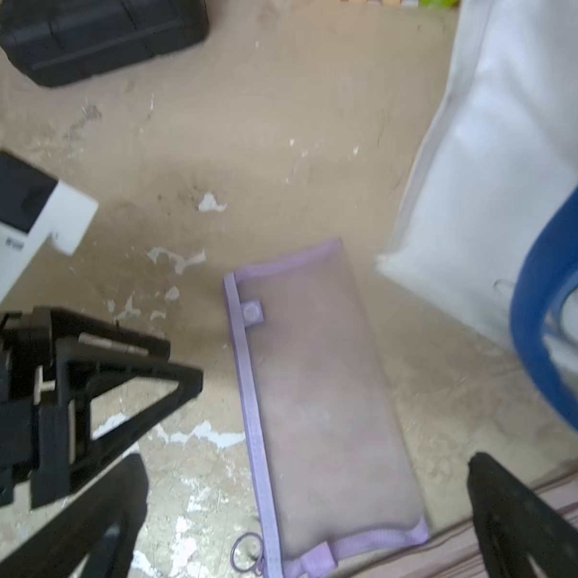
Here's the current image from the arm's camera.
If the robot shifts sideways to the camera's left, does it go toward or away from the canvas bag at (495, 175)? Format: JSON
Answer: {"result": "away from"}
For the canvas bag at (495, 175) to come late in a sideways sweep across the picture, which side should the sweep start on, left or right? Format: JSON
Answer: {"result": "left"}
